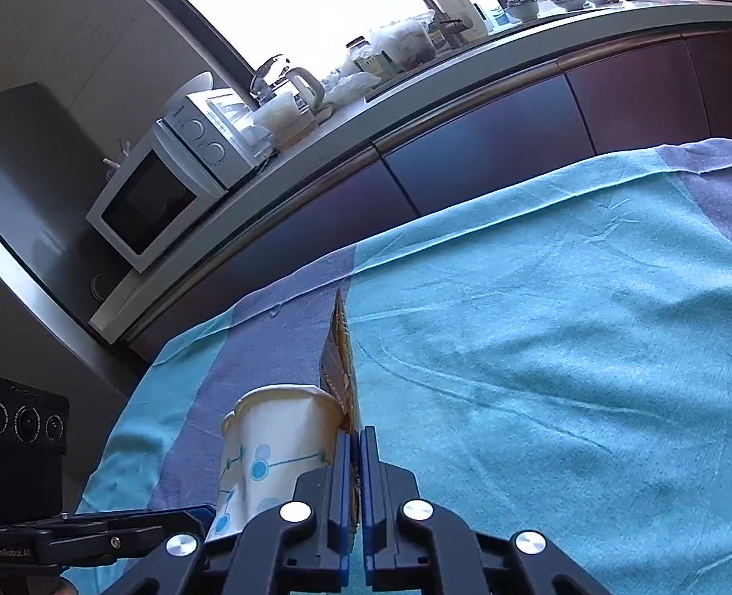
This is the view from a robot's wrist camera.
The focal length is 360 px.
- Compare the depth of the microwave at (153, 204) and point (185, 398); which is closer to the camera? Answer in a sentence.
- Point (185, 398) is the nearer one.
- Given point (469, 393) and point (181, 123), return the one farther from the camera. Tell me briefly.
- Looks like point (181, 123).
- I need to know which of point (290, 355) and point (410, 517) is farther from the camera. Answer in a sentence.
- I'd go with point (290, 355).
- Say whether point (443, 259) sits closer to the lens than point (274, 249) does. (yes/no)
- Yes
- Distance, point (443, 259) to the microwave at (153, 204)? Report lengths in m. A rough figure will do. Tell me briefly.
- About 0.80 meters.
